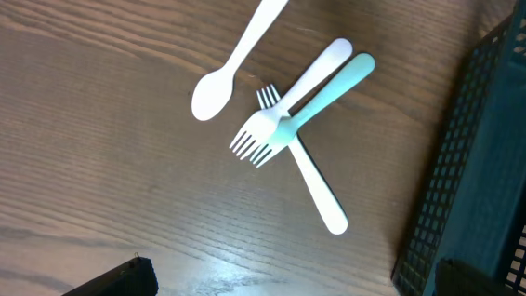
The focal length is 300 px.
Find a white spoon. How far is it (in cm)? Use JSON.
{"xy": [212, 93], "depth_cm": 29.5}
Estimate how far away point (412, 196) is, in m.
0.310
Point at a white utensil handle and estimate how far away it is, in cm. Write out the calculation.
Position in the image: (328, 205)
Edges: (292, 140), (342, 233)
Span in the image = sqrt((342 - 292)^2 + (233 - 140)^2) = 106 px
Real span: about 10.6 cm
Distance = focal length * real span / span in the image = 300 * 10.6 / 106 = 30.0 cm
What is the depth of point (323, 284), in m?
0.306
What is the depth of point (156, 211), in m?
0.296
